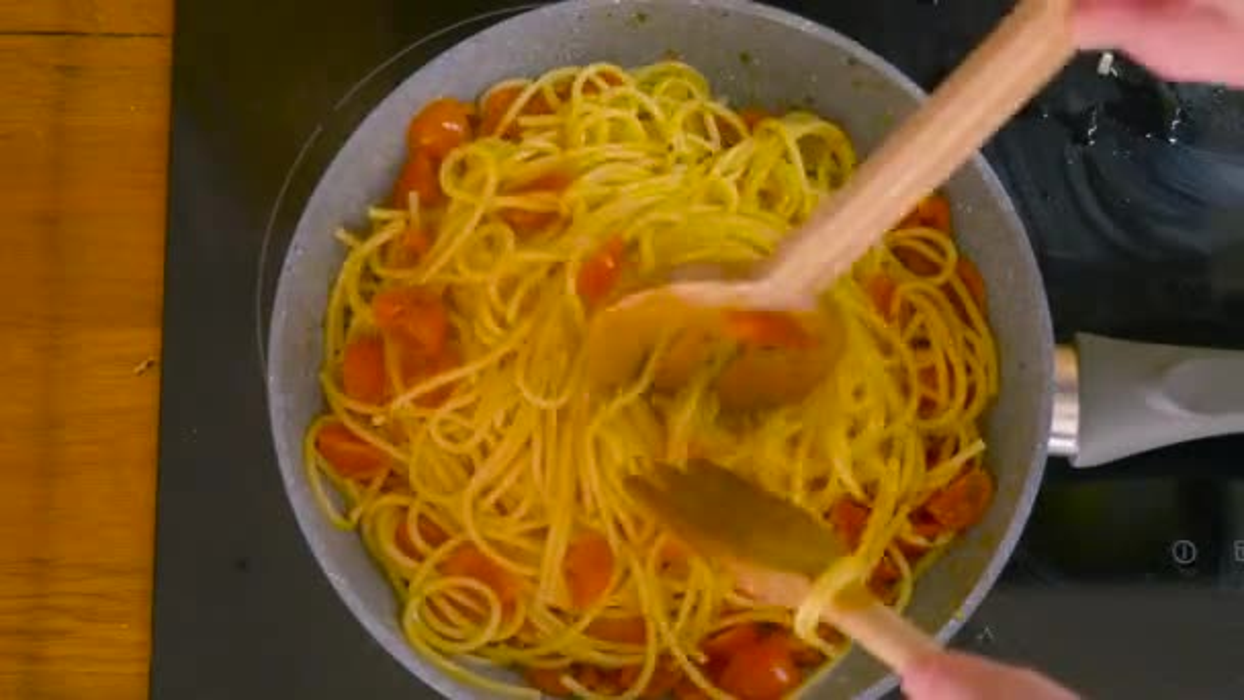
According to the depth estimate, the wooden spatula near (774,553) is 30 in from the camera.
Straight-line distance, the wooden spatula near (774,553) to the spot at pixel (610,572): 4 in.
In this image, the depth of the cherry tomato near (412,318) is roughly 33 in.
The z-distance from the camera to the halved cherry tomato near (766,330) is 31 in.
